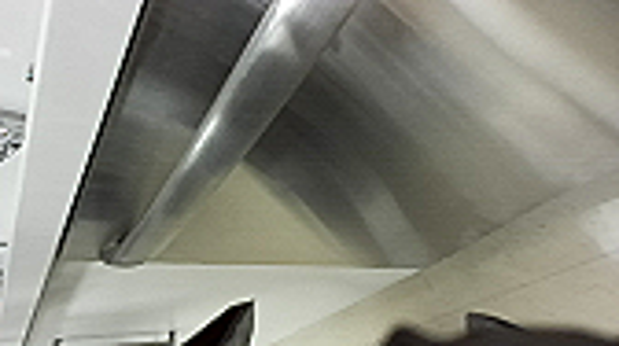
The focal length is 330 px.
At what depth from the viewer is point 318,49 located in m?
0.19

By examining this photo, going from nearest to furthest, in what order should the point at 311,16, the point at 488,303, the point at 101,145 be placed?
the point at 311,16 → the point at 101,145 → the point at 488,303

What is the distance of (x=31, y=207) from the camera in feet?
0.86

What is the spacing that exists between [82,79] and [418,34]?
0.22 metres

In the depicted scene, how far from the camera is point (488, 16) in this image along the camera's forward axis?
9.67 inches

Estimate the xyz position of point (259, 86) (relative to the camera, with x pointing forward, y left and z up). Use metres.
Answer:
(0.192, 0.028, 0.050)

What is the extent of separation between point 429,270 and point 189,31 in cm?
86.2

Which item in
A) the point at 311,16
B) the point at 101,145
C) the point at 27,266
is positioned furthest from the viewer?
the point at 27,266

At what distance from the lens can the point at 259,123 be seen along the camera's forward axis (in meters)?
0.20

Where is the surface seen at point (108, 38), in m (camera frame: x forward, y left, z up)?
(0.175, 0.105, 0.071)

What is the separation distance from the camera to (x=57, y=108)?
0.652 feet

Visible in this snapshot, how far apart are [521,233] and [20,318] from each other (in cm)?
90.2

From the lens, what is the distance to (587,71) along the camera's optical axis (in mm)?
336

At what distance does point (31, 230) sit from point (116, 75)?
189 millimetres

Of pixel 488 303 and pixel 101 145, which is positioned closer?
pixel 101 145

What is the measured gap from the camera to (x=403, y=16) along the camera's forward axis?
0.744ft

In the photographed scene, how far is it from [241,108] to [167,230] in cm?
13.7

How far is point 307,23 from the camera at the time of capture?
17.6 centimetres

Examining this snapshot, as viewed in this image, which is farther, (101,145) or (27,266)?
(27,266)

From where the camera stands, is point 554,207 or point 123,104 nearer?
point 123,104

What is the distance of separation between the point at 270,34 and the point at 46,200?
0.23m

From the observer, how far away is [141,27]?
18.1 cm

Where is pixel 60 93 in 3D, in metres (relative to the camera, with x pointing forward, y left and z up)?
(0.192, 0.143, 0.046)
